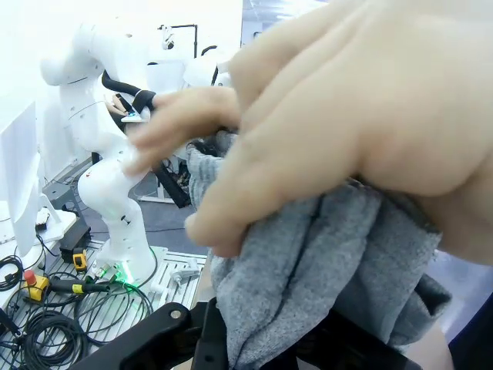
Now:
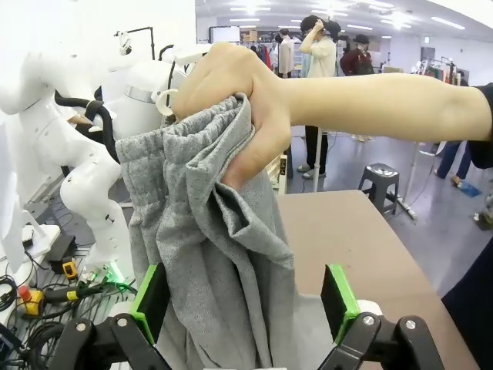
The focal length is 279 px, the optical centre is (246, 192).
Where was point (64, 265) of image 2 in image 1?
[74, 256]
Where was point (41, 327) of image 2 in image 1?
[41, 315]
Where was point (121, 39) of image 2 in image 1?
[164, 33]
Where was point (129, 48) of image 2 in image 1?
[171, 43]
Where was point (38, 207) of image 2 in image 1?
[59, 188]
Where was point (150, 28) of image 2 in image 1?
[195, 26]
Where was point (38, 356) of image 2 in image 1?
[34, 343]
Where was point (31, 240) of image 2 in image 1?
[45, 224]
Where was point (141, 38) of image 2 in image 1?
[184, 34]
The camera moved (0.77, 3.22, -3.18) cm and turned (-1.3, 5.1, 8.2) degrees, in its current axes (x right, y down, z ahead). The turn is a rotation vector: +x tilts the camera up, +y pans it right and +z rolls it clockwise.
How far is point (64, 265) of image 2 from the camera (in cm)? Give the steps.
Match in image 1: (74, 256)
Lens distortion: too large to triangulate
Estimated depth ≈ 76.6 cm
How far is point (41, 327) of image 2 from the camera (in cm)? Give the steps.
Match in image 1: (41, 315)
Lens distortion: too large to triangulate
Estimated depth ≈ 57.0 cm
